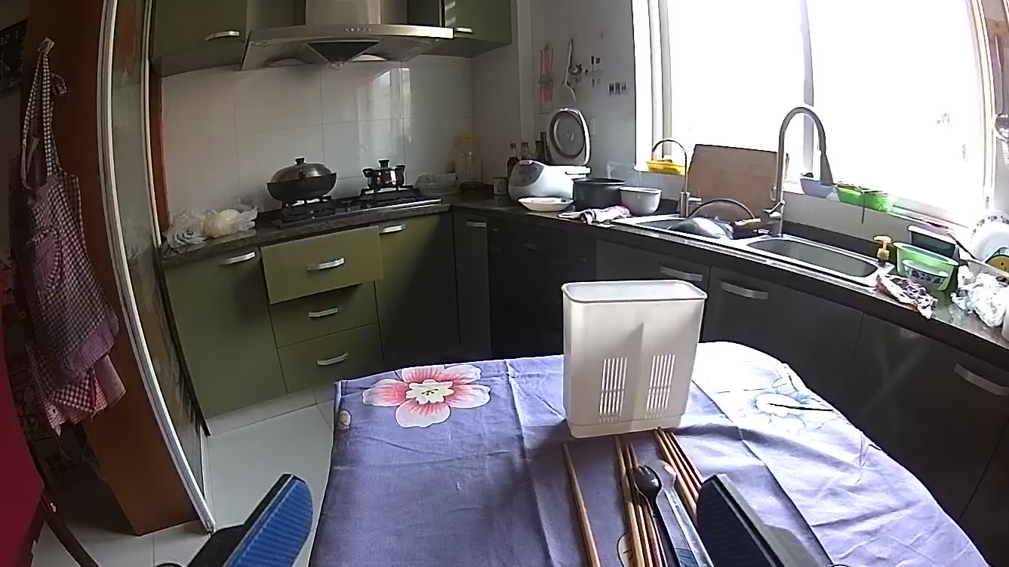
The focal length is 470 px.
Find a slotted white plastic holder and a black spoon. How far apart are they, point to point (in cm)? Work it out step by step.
Slotted white plastic holder: pixel (629, 332), depth: about 44.9 cm
Black spoon: pixel (647, 482), depth: about 40.9 cm
Difference in the image plane: about 14.2 cm
Depth difference = 44.9 - 40.9 = 4.0 cm
Distance = sqrt(difference in the image plane^2 + depth difference^2) = sqrt(14.2^2 + 4.0^2) = 14.8 cm
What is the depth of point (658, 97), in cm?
173.8
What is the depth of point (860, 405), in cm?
78.7
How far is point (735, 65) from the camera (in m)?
1.400
